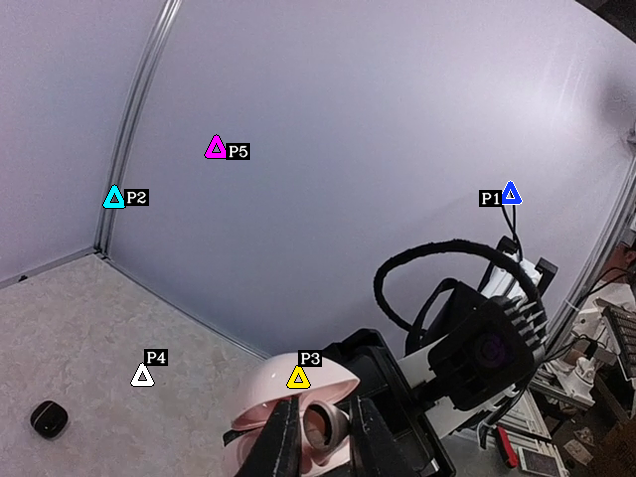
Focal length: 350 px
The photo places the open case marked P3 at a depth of 3.9 in.
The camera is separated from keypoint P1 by 22.5 in.
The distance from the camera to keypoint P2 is 29.2 in.
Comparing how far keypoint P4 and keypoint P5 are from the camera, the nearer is keypoint P4.
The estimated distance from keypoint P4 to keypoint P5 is 17.7 in.
